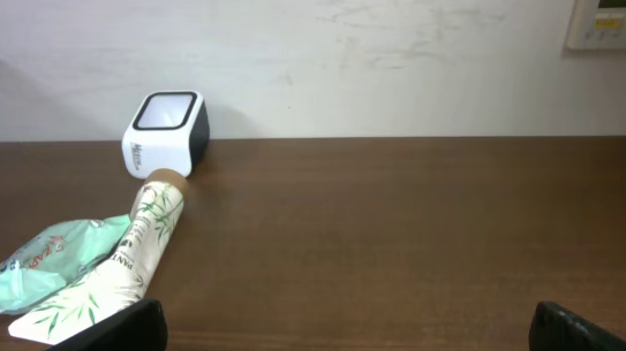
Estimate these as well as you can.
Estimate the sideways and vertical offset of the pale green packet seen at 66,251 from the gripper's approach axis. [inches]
9.7 inches left, 4.6 inches down
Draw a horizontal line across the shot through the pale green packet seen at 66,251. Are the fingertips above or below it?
below
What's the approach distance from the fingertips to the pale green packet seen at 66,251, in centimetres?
about 19.5 centimetres
